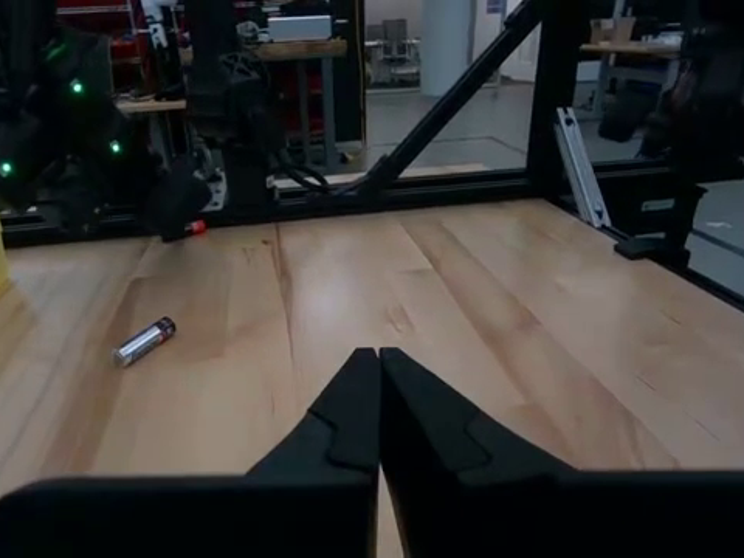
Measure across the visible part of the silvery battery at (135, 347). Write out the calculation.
True span ≈ 4.9 cm
Edge pixels: (114, 361), (174, 322)
Apparent span = √((174 − 114)² + (361 − 322)²) = 72 px
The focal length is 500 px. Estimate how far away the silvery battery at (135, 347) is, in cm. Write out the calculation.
Depth = focal length × true span / apparent span = 500 × 4.9 / 72 = 34.0 cm
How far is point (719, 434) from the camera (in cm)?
25.9
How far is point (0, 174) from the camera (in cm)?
34.5
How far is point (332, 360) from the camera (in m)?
0.34
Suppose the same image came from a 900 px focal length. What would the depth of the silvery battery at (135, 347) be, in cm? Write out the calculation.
Depth = focal length × true span / apparent span = 900 × 4.9 / 72 = 61.2 cm
